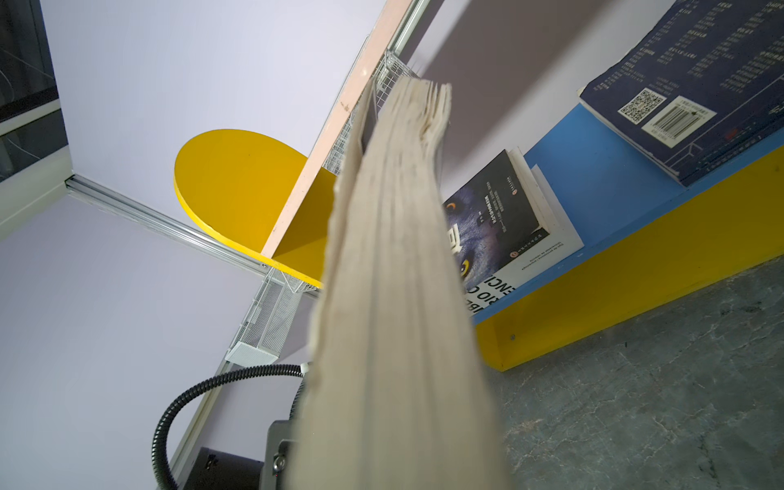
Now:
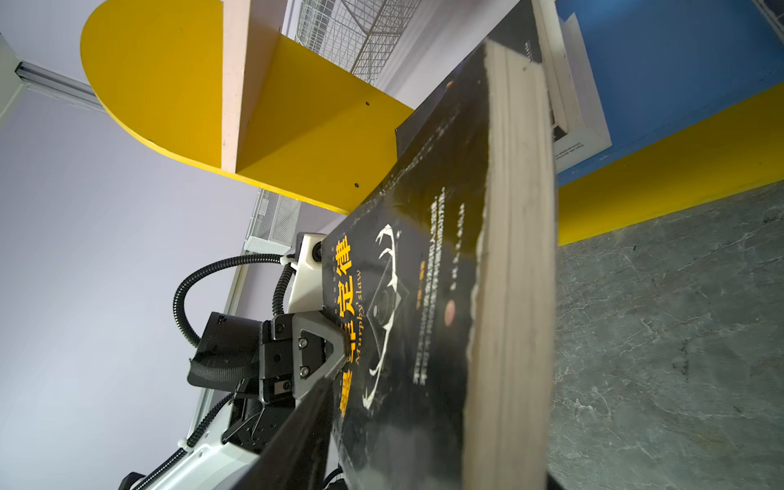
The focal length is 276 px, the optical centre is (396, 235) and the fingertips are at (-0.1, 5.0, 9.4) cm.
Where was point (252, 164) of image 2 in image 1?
[286, 252]
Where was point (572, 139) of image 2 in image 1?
[554, 238]
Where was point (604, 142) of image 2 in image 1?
[578, 243]
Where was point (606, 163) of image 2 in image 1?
[583, 260]
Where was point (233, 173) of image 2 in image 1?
[269, 258]
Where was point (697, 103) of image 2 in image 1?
[636, 214]
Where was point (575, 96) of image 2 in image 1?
[550, 209]
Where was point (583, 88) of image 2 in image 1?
[553, 204]
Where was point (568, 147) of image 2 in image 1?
[552, 245]
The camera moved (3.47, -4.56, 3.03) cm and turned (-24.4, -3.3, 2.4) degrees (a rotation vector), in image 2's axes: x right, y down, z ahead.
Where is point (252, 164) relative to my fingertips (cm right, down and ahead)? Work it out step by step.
In image 1: (286, 252)
Lens distortion: small
Corrected for the turn = (286, 252) rotated by (24.4, 3.3, -2.4) degrees = (296, 135)
Shift in x = 296 - 252 = 44 px
Pixels from centre = 296 - 396 = -100 px
Depth = (focal length * move right - pixels from centre * move ahead) / shift = (276 * 3.47 - (-100) * 3.03) / 44 = (957.72 - (-303)) / 44 = 1260.72 / 44 = 28.7 cm
Right of the camera ~ -15.1 cm
Down from the camera ~ -7.0 cm
Offset = (right, down, depth) - fingertips = (-15.1, -7.0, 28.7) - (-0.1, 5.0, 9.4) = (-15.0, -12.0, 19.3) cm
If I closed now, would that point be between the fingertips? no
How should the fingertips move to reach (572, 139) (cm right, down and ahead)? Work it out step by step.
In image 1: (554, 238)
Lens distortion: small, but non-square pixels can throw off triangulation
Depth by eye ~ 20.7 cm
Right of the camera ~ 13.3 cm
Down from the camera ~ -6.8 cm
Offset = (right, down, depth) - fingertips = (13.3, -6.8, 20.7) - (-0.1, 5.0, 9.4) = (13.4, -11.8, 11.3) cm
If I closed now, would that point be between the fingertips? no
